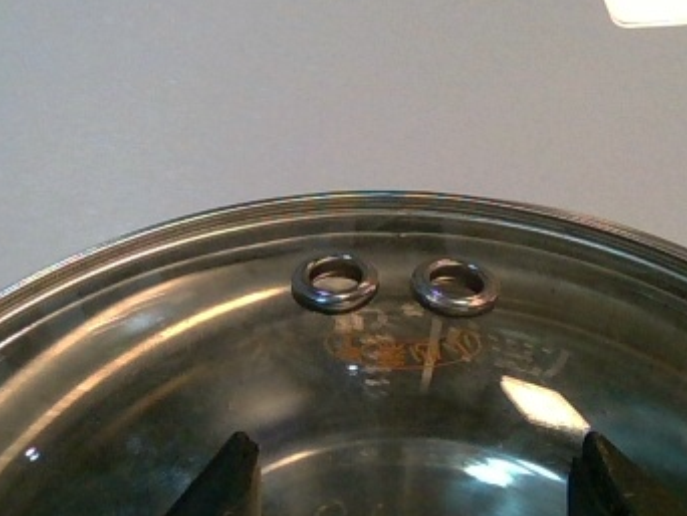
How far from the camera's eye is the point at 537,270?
167 millimetres

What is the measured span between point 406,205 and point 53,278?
7.5 centimetres

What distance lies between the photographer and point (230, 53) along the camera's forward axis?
42.3 centimetres

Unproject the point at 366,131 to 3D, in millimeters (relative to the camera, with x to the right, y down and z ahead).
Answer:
(11, -60, 388)

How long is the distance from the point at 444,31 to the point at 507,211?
0.925 feet

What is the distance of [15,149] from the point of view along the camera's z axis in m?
0.386

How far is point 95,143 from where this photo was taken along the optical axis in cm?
38.7

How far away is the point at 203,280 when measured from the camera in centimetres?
16.5

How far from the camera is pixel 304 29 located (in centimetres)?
43.3

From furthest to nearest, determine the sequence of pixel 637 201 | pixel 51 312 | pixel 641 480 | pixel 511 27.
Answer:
pixel 511 27 > pixel 637 201 > pixel 51 312 > pixel 641 480

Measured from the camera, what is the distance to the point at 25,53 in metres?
0.426

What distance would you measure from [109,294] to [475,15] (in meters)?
0.332

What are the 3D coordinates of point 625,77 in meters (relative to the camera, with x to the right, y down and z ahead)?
(0.143, -0.091, 0.410)

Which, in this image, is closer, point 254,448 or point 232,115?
point 254,448

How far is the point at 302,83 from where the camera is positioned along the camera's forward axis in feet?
1.341

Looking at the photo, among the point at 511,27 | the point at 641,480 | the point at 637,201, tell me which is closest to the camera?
the point at 641,480

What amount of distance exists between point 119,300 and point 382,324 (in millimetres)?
53

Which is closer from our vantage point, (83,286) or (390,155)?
(83,286)

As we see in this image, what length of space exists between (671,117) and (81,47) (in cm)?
30.4

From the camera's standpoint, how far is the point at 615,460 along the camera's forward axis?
0.293ft

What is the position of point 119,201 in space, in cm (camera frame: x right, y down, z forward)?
(-10.2, -2.5, 36.5)

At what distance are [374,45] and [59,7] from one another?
0.581ft
